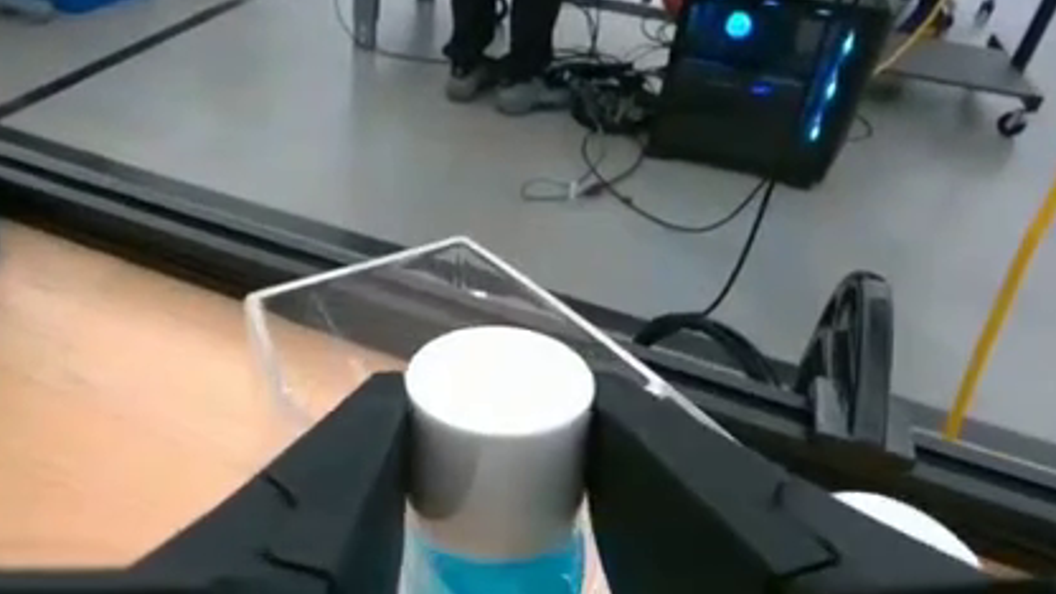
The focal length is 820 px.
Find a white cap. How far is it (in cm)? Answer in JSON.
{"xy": [501, 384], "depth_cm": 9.8}
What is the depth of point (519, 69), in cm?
229.7
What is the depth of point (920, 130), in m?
2.42
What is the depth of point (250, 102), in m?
2.30
